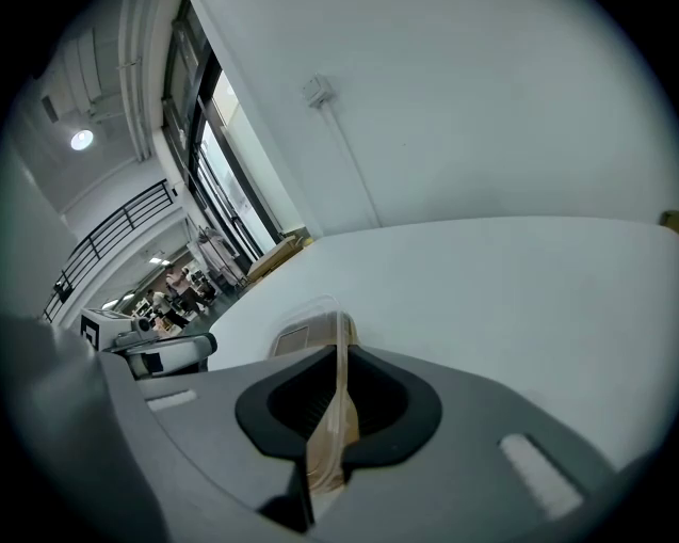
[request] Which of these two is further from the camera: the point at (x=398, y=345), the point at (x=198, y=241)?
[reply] the point at (x=198, y=241)
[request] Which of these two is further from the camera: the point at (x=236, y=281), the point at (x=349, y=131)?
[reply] the point at (x=236, y=281)
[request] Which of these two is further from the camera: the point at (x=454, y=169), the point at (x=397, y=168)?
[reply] the point at (x=397, y=168)
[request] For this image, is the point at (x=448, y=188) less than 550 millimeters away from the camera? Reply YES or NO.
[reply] YES
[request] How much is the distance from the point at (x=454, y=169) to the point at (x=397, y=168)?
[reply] about 159 millimeters
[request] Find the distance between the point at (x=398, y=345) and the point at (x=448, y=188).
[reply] about 421 millimeters
